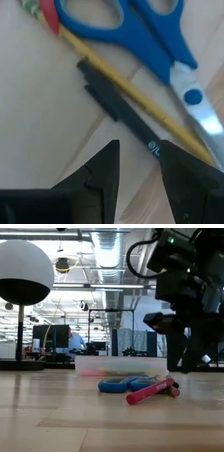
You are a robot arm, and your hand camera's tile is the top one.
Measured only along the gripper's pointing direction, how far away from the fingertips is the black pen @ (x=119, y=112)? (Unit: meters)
0.021 m
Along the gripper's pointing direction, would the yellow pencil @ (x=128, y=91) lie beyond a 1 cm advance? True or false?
true
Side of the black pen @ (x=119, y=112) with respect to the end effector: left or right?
left
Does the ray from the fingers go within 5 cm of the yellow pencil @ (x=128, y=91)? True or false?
true
